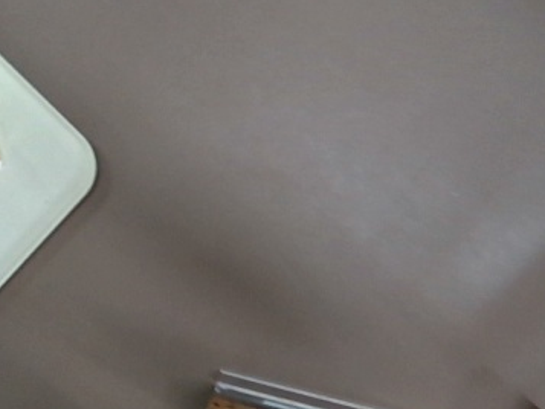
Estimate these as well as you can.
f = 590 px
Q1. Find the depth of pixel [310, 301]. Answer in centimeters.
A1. 48.9 centimeters

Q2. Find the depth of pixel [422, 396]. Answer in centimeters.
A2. 48.9 centimeters

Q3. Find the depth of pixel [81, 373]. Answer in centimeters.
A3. 49.4 centimeters

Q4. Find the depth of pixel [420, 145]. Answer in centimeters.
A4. 48.4 centimeters

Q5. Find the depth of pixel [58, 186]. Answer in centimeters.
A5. 48.5 centimeters

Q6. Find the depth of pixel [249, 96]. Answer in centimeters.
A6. 48.5 centimeters

